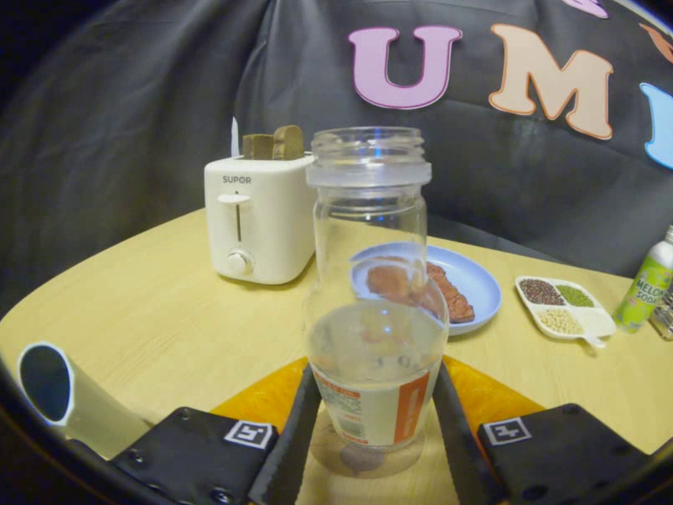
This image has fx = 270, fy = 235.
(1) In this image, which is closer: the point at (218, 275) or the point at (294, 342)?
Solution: the point at (294, 342)
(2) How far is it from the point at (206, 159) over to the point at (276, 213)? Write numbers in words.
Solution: twenty-four inches
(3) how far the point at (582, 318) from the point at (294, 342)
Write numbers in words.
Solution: fifteen inches
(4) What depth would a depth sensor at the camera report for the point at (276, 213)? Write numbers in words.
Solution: twelve inches
